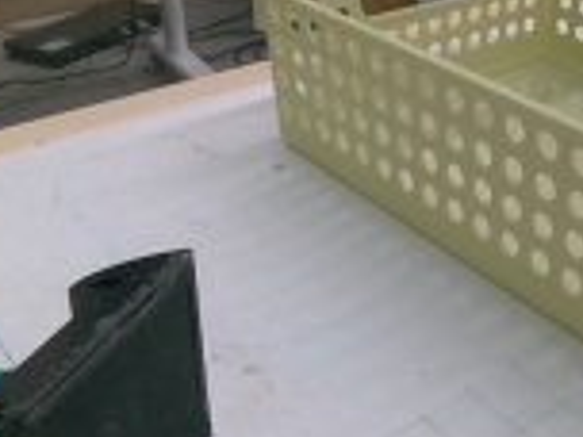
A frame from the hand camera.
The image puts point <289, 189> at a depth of 40.2 cm.
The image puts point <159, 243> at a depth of 36.7 cm.
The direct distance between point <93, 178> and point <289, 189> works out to 9.4 cm.
